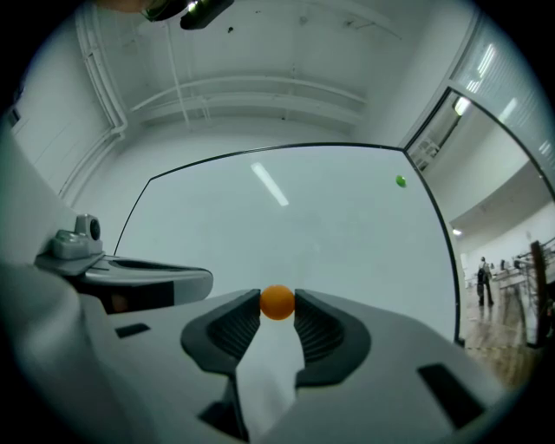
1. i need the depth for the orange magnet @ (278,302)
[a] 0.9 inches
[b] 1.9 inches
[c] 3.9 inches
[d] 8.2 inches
c
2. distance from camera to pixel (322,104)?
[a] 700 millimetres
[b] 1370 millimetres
b
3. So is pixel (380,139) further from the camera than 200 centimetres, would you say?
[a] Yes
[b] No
b
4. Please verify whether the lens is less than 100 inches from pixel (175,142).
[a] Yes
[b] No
a
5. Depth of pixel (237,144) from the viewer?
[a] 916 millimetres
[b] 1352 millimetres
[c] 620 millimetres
b
